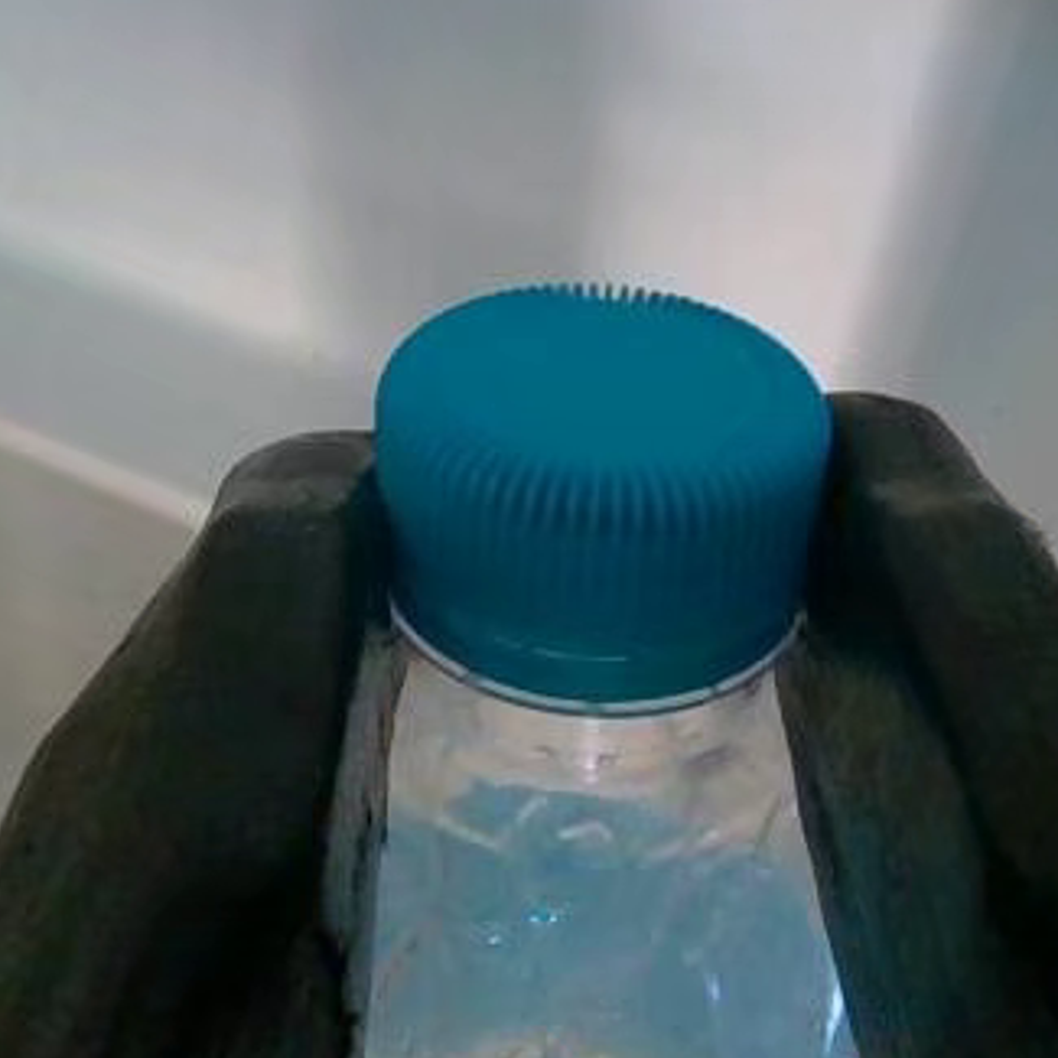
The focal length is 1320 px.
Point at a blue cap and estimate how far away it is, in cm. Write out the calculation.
Position in the image: (600, 480)
Endpoints: (382, 499), (818, 499)
Size in pixels = 818 - 382 = 436 px
Physical size: about 2.7 cm
Depth = focal length * physical size / size in pixels = 1320 * 2.7 / 436 = 8.2 cm
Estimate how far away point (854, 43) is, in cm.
23.5
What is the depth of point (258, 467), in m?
0.09
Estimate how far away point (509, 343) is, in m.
0.09
